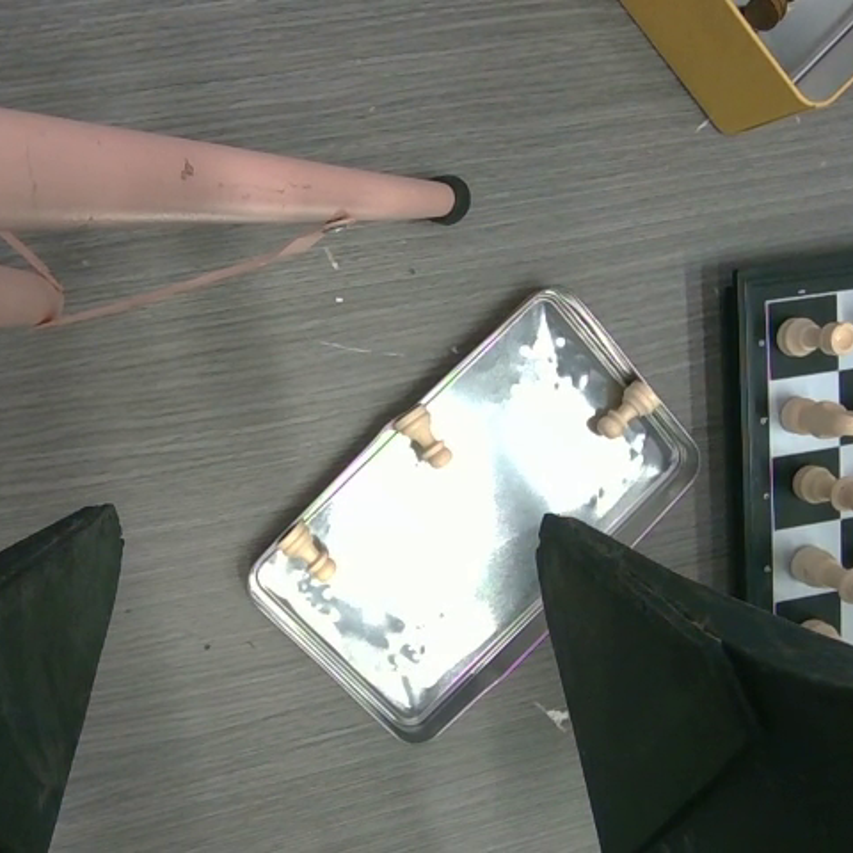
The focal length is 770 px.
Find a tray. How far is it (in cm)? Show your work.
Pixel: (420, 622)
Edge pixels: (329, 671), (629, 363)
Span in pixels = √((629 − 329)² + (671 − 363)²) = 430 px
Real span ≈ 19.7 cm
Distance = focal length × real span / span in pixels = 770 × 19.7 / 430 = 35.3 cm
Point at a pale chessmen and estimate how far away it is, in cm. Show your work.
Pixel: (414, 425)
Edge pixels: (405, 414), (448, 459)
Span in pixels = √((448 − 405)² + (459 − 414)²) = 62 px
Real span ≈ 2.7 cm
Distance = focal length × real span / span in pixels = 770 × 2.7 / 62 = 33.5 cm
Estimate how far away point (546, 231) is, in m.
0.34
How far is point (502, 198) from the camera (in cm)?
33.4
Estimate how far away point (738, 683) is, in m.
0.07
